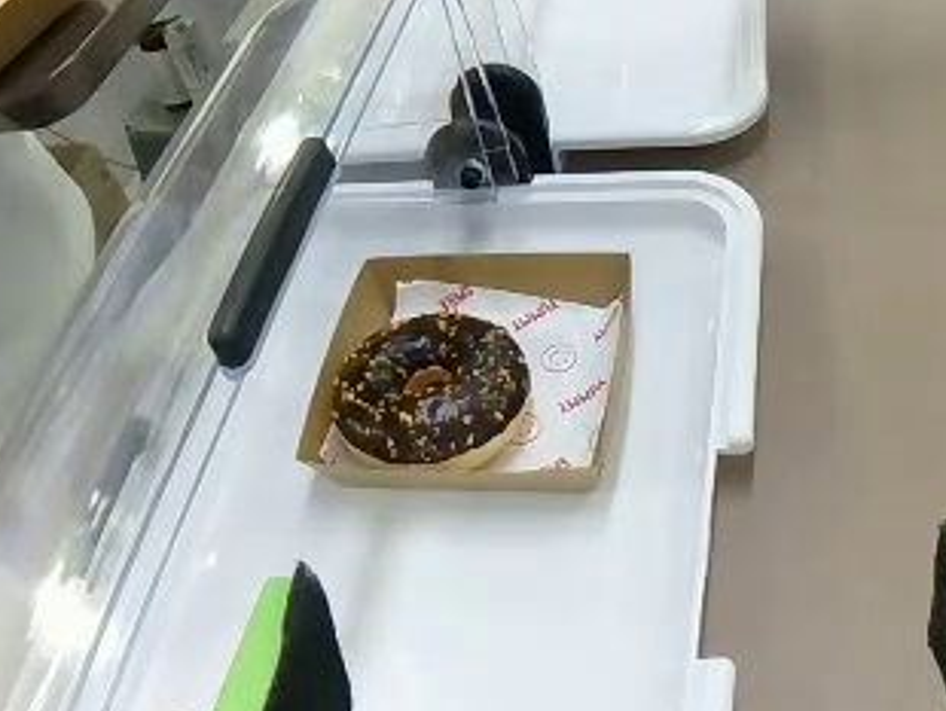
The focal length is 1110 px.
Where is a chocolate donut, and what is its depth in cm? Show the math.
Location: (431, 389)
Edge pixels: (334, 392), (529, 392)
Apparent size = 529 − 334 = 195 px
Real size ≈ 9.2 cm
Distance = focal length × real size ÷ apparent size = 1110 × 9.2 ÷ 195 = 52.4 cm
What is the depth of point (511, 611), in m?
0.446
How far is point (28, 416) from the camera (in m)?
0.351
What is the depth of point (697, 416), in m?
0.498
